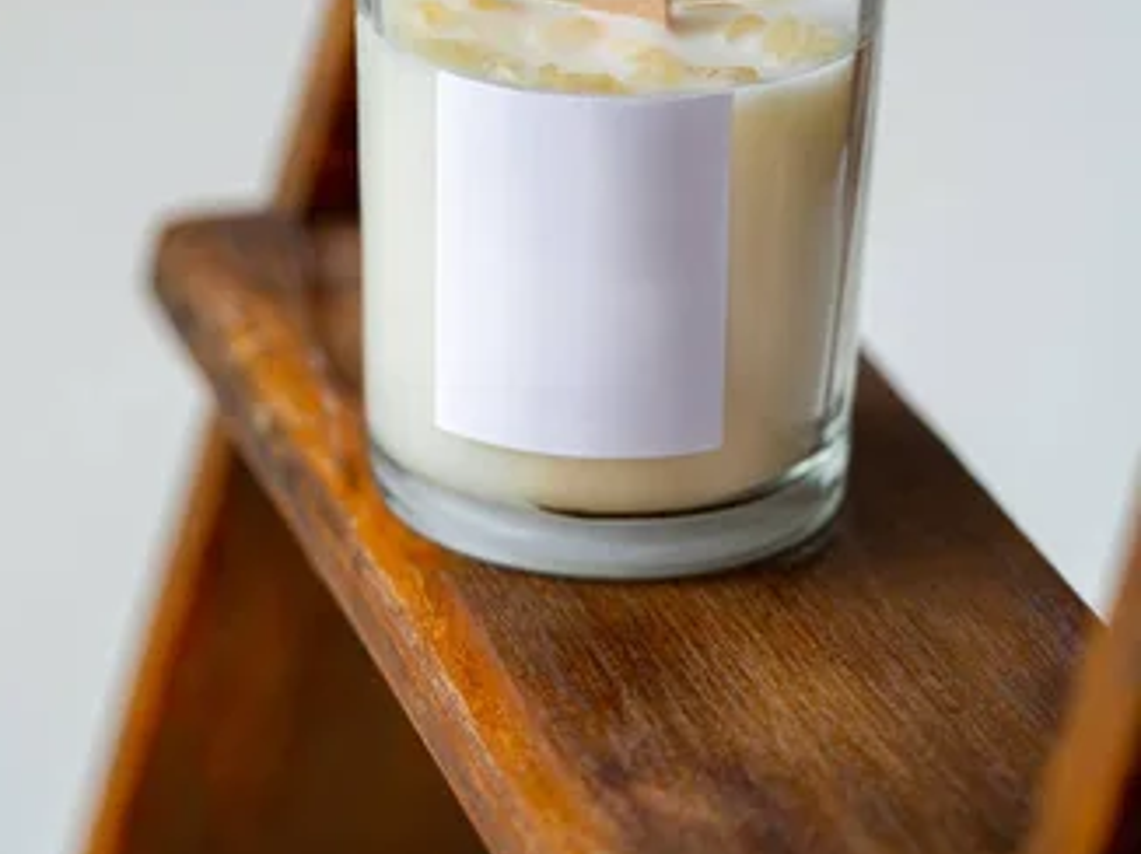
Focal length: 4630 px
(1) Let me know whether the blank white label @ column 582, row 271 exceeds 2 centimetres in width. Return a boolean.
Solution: true
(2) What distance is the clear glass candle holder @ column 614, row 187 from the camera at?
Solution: 60.4 centimetres
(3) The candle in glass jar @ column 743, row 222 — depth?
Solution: 61.2 centimetres
